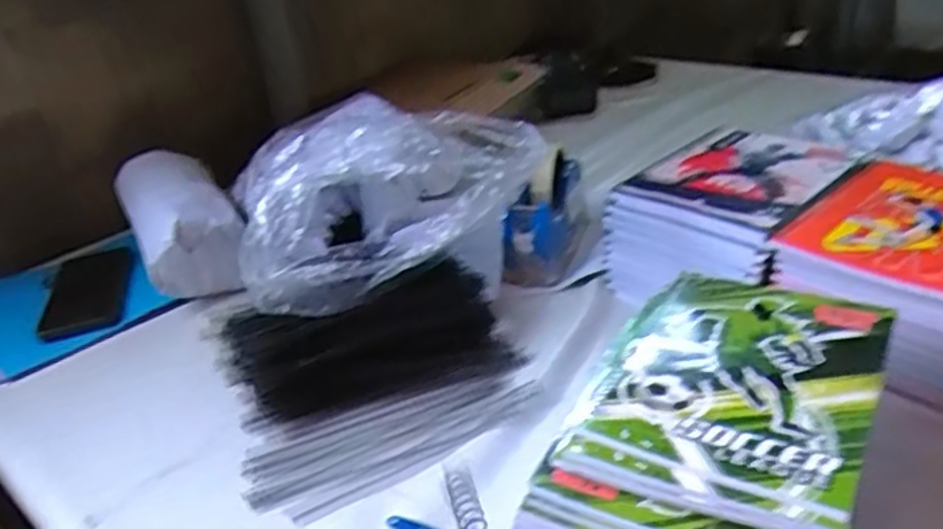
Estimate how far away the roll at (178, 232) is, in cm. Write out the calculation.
Edges: (157, 149), (213, 294)
Physical size ≈ 17.8 cm
Size in pixels = sqrt((213 - 157)^2 + (294 - 149)^2) = 155 px
Focal length ≈ 760 px
Distance = focal length * physical size / size in pixels = 760 * 17.8 / 155 = 87.3 cm
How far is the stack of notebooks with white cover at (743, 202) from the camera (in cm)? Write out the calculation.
Edges: (605, 209), (857, 162)
Physical size ≈ 24.1 cm
Size in pixels = sqrt((857 - 605)^2 + (209 - 162)^2) = 256 px
Distance = focal length * physical size / size in pixels = 760 * 24.1 / 256 = 71.5 cm
